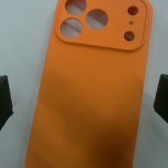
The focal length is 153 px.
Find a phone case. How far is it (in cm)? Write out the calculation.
Location: (92, 101)
Edges: (42, 77), (142, 91)
Span in the image = √((142 − 42)² + (91 − 77)²) = 101 px
Actual span ≈ 7.4 cm
Depth = focal length × actual span / span in the image = 153 × 7.4 / 101 = 11.2 cm
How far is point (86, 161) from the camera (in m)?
0.106
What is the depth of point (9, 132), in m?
0.125
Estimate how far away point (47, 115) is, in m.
0.113
